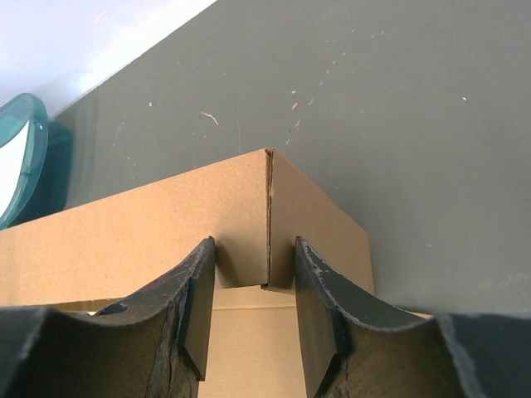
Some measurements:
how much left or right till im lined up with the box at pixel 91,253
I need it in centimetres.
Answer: Estimate: 9.8cm to the left.
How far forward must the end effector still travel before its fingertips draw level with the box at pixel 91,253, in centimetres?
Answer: About 1.8cm, forward only.
